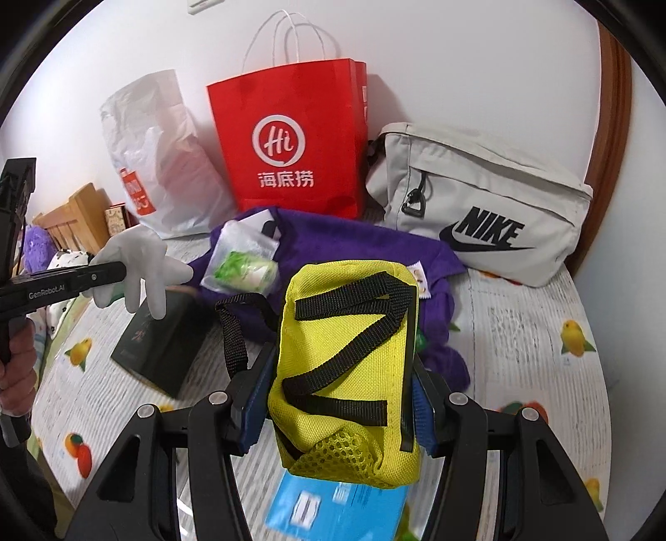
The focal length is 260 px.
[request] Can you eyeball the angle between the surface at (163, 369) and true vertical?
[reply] 2°.
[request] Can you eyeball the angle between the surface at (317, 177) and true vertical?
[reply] 1°.
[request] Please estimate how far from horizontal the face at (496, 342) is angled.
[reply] 0°.
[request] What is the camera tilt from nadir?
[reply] 47°.
